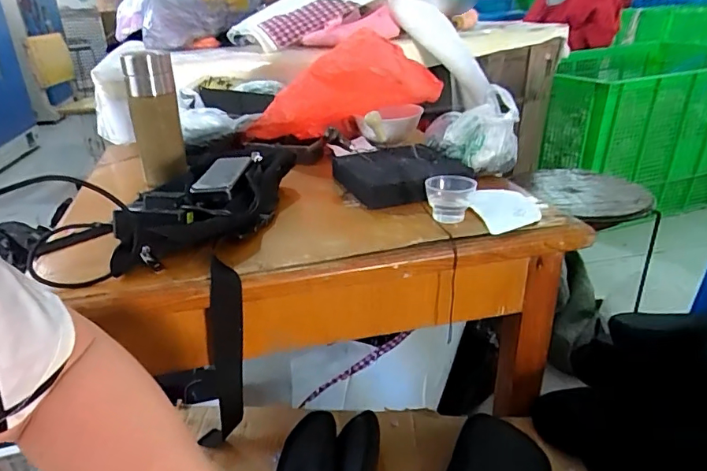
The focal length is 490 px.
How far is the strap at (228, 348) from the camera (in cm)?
53.0
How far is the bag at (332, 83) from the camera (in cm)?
80.7
